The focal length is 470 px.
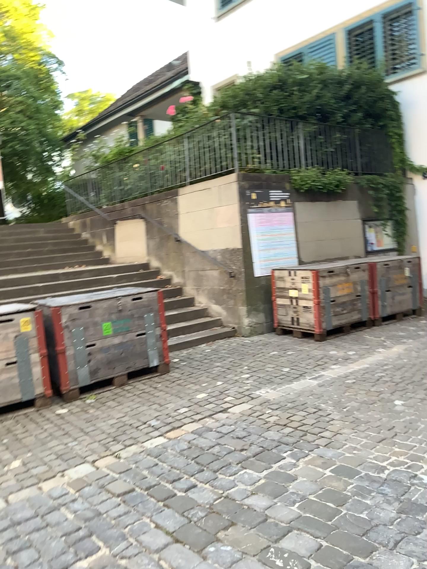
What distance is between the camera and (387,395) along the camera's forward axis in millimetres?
3850

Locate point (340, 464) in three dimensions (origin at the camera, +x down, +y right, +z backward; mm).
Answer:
(1088, 746, -2762)

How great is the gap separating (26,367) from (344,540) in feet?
10.8

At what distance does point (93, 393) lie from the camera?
4.80 m

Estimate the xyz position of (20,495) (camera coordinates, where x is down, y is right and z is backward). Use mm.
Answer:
(1339, -1185, -2914)

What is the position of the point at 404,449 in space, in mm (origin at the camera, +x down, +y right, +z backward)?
(1026, 1155, -2844)

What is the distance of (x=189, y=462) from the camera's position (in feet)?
10.0

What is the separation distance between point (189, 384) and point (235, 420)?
1166 millimetres

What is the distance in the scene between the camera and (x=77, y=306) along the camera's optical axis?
188 inches

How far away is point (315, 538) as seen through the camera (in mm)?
2105

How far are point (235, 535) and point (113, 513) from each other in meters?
0.74

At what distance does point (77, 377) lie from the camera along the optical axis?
4734 millimetres

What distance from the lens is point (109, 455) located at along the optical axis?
3334 mm

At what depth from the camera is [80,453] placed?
344cm

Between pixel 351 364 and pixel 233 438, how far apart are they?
1.99 meters

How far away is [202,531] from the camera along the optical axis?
2.27 m

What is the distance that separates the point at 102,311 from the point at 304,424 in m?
2.41
